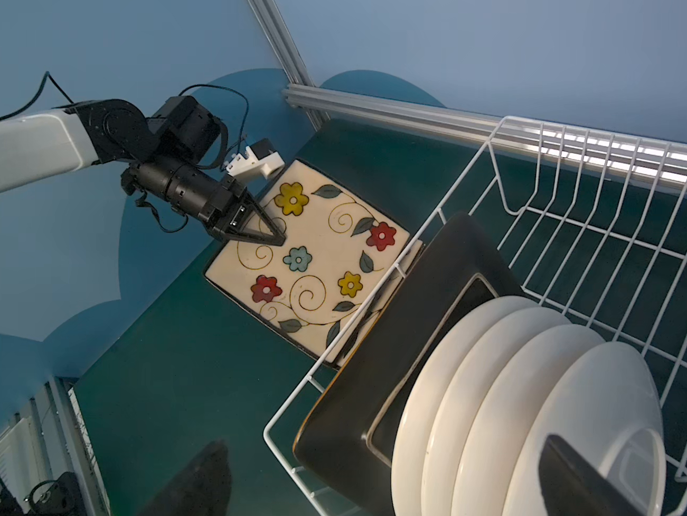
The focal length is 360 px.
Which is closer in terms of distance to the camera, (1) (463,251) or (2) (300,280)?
(1) (463,251)

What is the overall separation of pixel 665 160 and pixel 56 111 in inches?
24.63

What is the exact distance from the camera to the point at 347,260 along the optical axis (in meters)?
0.487

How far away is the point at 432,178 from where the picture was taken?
596mm

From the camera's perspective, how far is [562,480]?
2.99 inches

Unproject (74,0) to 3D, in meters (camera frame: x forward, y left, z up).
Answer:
(0.558, 0.393, 0.352)

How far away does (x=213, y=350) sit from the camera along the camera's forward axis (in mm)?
592

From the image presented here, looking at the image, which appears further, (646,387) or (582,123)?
(582,123)

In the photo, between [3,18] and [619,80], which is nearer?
[619,80]

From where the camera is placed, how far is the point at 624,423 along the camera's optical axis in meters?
0.205

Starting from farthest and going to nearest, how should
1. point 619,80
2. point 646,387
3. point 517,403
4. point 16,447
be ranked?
point 16,447
point 619,80
point 646,387
point 517,403

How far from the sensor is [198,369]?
0.581 meters

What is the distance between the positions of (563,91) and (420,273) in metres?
0.352

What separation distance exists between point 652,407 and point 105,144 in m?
0.552

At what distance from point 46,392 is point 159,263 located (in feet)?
0.926

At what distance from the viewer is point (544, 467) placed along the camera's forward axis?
0.086 metres

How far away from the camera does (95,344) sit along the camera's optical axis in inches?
29.30

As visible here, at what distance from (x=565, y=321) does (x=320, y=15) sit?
633mm

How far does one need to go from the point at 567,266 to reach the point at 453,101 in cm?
30.4

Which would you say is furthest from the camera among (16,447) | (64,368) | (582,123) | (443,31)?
(64,368)

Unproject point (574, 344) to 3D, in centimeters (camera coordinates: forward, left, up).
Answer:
(22.3, -15.5, -5.4)

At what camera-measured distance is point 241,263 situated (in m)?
0.489

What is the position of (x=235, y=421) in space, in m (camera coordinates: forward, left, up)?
(0.500, 0.145, -0.208)
